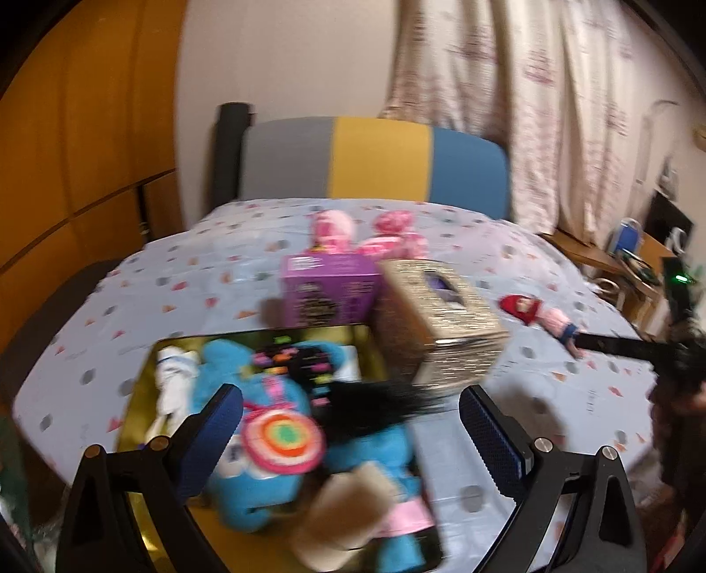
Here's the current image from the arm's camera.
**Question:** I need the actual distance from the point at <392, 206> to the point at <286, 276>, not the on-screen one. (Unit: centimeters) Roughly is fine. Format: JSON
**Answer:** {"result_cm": 64}

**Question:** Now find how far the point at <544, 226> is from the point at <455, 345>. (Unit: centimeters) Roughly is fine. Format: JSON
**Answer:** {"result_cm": 111}

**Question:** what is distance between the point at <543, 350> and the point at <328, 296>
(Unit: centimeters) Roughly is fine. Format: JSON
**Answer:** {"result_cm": 38}

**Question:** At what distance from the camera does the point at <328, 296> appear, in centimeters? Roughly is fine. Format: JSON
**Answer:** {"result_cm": 33}

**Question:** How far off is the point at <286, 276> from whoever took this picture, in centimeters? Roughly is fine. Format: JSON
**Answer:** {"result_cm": 31}

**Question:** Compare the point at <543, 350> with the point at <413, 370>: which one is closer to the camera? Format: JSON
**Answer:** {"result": "point at <413, 370>"}

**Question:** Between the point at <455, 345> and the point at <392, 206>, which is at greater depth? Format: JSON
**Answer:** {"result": "point at <392, 206>"}

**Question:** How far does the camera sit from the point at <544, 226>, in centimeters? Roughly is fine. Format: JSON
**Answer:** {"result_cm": 94}

